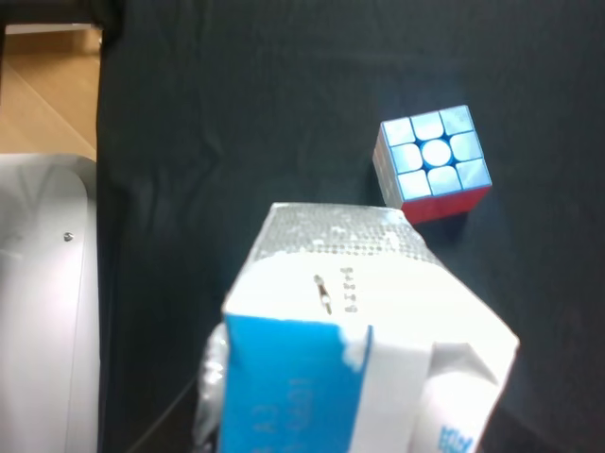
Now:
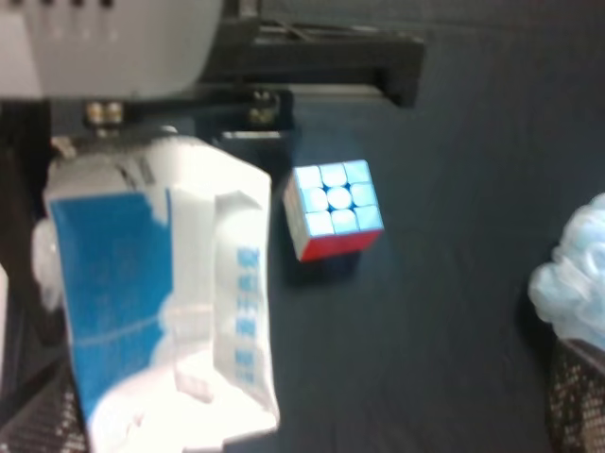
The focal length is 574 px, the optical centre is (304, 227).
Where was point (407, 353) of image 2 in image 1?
[528, 328]
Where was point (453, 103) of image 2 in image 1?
[573, 28]
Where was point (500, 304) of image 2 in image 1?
out of view
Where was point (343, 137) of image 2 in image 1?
[439, 82]
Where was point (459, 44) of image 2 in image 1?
out of view
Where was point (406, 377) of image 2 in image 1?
[528, 356]
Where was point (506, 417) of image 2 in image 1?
out of view
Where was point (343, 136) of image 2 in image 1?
[439, 80]
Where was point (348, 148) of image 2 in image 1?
[445, 94]
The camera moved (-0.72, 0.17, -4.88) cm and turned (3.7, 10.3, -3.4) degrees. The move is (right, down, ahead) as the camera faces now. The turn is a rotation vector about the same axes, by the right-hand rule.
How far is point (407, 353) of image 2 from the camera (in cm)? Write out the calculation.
Same point in image 1: (528, 328)
Lens distortion: small
With the camera's turn undone = (528, 328) rotated by (-3.7, -10.3, 3.4) degrees = (411, 370)
Parallax in y = 370 − 353 = 17 px
Pixels from centre = 370 − 227 = 143 px
Depth = (focal length × move down − pixels from centre × move ahead) ÷ parallax = (574 × 0.17 − 143 × (-4.88)) ÷ 17 = (97.58 − (-697.84)) ÷ 17 = 795.42 ÷ 17 = 46.8 cm
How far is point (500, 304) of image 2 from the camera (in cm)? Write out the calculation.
Same point in image 1: out of view, so can't triangulate
Estimated depth ≈ 49.2 cm
